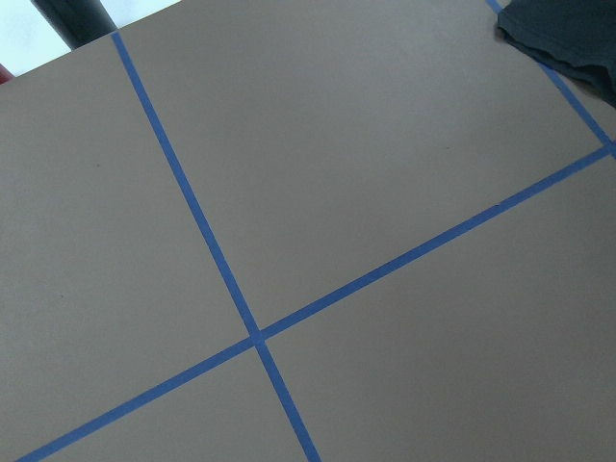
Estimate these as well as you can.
Roughly how far is the spot at pixel (307, 143) from the spot at pixel (543, 300) in the actual scene?
Answer: Taking depth into account, the spot at pixel (307, 143) and the spot at pixel (543, 300) are 0.277 m apart.
How far is the spot at pixel (176, 112) from me, looking through this camera?
Answer: The spot at pixel (176, 112) sits 0.498 m from the camera.
I'd like the distance from the camera to the spot at pixel (466, 446).
Answer: The estimated depth of the spot at pixel (466, 446) from the camera is 0.385 m.
Give me the depth of the spot at pixel (307, 143).
Answer: The spot at pixel (307, 143) appears at a camera distance of 0.477 m.
Could you estimate how far the spot at pixel (431, 277) is from the camera?
Answer: In camera coordinates, the spot at pixel (431, 277) has a depth of 0.428 m.
